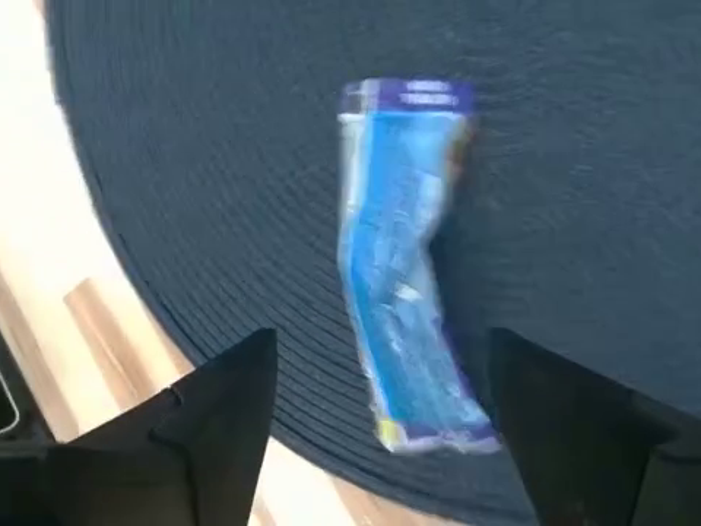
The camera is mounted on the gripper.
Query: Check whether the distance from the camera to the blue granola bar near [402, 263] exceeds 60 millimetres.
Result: yes
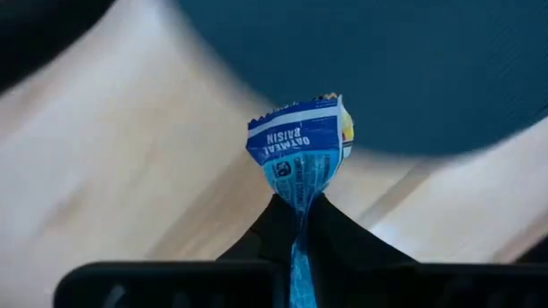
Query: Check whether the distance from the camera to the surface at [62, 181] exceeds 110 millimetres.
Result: yes
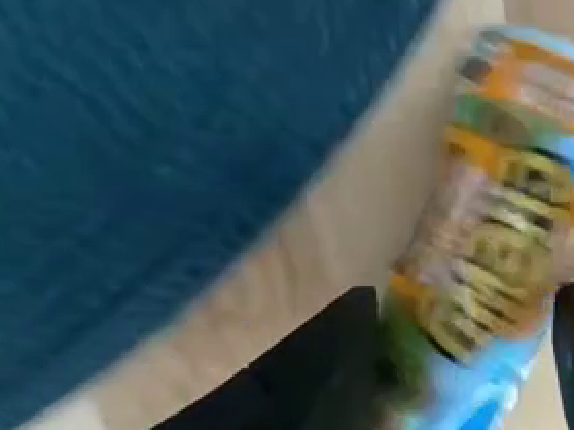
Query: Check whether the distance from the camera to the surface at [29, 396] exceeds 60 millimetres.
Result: yes
